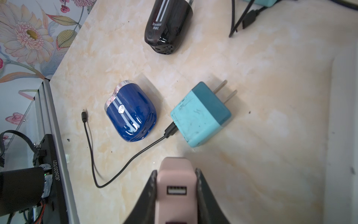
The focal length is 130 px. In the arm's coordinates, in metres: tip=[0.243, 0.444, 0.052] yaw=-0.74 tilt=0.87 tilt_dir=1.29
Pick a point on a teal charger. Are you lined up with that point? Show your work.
Teal charger: at (201, 114)
Where the gripper would land if it went straight down: (175, 179)
Offset right in the image ≈ 0.019 m
Offset up in the image ≈ 0.047 m
Image right, in the arm's axes = (cos(yaw), sin(yaw)) = (cos(-0.74), sin(-0.74)) = (0.738, -0.674)
Image up, in the arm's axes = (-sin(yaw), cos(yaw)) = (0.674, 0.738)
Move = offset right * image right + offset up * image up = 0.019 * (0.738, -0.674) + 0.047 * (0.674, 0.738) = (0.046, 0.022) m
Goal = tip + move = (0.243, 0.444) + (0.046, 0.022) = (0.289, 0.466) m
Length of the move = sqrt(0.046^2 + 0.022^2) = 0.051 m
Lined up (within 0.02 m)? 0.051 >= 0.02, so no
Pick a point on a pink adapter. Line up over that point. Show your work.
Pink adapter: at (175, 186)
Where the gripper would land if it went straight down: (175, 179)
Offset right in the image ≈ 0.009 m
Offset up in the image ≈ 0.000 m
Image right, in the arm's axes = (cos(yaw), sin(yaw)) = (cos(-0.74), sin(-0.74)) = (0.738, -0.674)
Image up, in the arm's axes = (-sin(yaw), cos(yaw)) = (0.674, 0.738)
Move = offset right * image right + offset up * image up = 0.009 * (0.738, -0.674) + 0.000 * (0.674, 0.738) = (0.007, -0.006) m
Goal = tip + move = (0.243, 0.444) + (0.007, -0.006) = (0.250, 0.438) m
Length of the move = sqrt(0.007^2 + (-0.006)^2) = 0.009 m
Already lined up (within 0.02 m)? 0.009 < 0.02, so yes
